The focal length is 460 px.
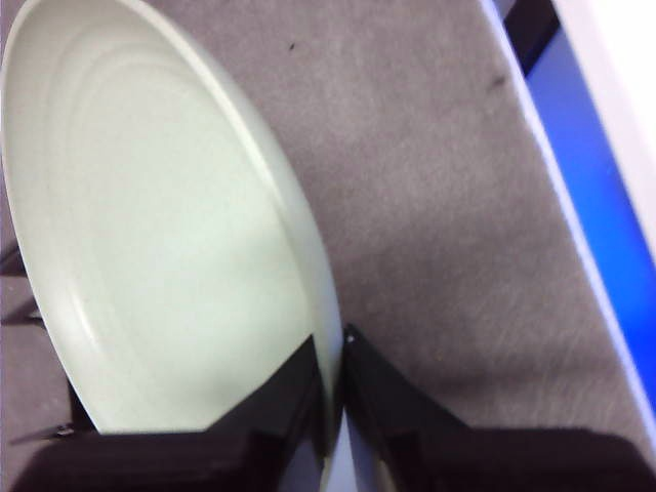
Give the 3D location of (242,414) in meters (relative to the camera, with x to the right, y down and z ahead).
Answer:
(-0.017, 0.030, 0.083)

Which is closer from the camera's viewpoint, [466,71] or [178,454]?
[178,454]

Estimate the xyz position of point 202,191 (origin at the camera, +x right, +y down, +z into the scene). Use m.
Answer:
(-0.043, -0.018, 0.149)

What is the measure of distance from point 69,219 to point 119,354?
0.210 feet

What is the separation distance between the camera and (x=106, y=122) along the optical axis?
0.17 metres

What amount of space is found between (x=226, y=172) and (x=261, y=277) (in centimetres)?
3.4

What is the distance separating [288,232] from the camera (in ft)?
0.31

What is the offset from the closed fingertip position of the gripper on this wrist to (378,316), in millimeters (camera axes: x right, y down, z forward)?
(27, 17, 159)

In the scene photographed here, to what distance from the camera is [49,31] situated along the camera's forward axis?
15.0 cm

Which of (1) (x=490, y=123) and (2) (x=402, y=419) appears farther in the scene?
(1) (x=490, y=123)

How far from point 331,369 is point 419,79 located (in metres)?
0.22

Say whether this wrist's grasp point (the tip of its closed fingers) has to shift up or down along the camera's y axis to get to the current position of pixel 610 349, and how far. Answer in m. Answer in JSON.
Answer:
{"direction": "down", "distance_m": 0.021}

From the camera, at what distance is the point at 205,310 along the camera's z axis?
171 millimetres

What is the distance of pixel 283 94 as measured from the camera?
1.136 feet

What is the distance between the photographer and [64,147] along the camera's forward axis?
0.19 meters

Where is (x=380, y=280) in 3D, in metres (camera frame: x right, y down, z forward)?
(0.028, 0.021, 0.292)

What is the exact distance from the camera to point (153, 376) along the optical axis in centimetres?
20.1

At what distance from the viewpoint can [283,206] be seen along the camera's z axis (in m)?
0.09

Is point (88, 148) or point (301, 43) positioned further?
point (301, 43)

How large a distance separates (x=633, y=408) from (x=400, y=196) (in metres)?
0.16

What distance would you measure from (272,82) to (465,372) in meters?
0.25

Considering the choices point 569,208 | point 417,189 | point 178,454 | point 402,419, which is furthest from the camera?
point 417,189

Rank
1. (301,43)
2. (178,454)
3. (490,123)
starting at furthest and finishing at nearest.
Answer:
1. (301,43)
2. (490,123)
3. (178,454)

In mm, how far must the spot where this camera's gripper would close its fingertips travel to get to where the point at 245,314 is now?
38

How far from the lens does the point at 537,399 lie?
0.778ft

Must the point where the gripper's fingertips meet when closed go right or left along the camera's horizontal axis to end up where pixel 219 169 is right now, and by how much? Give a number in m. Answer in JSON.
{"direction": "left", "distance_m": 0.035}

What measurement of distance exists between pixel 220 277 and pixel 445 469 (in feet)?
0.39
